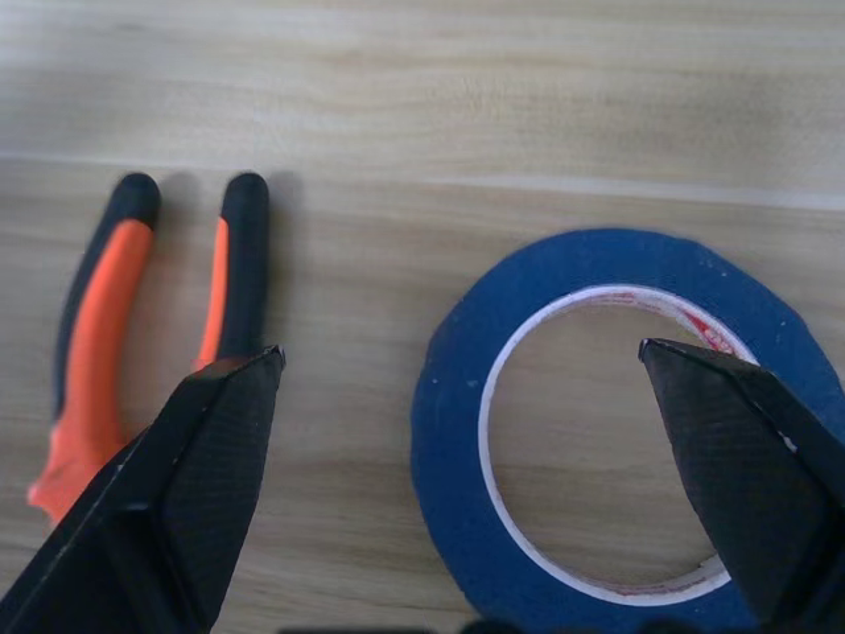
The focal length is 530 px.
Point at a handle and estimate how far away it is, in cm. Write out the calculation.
Location: (239, 274)
Edge pixels: (213, 269), (266, 277)
Size in the image = sqrt((266 - 213)**2 + (277 - 269)**2) = 54 px
Actual size ~ 1.5 cm
Distance = focal length * actual size / size in the image = 530 * 1.5 / 54 = 14.7 cm
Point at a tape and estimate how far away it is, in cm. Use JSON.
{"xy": [662, 274], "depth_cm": 14.7}
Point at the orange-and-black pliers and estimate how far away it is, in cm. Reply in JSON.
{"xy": [86, 436], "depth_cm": 13.2}
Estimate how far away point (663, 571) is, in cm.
13.0
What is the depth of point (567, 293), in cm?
14.6
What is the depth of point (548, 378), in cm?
14.6
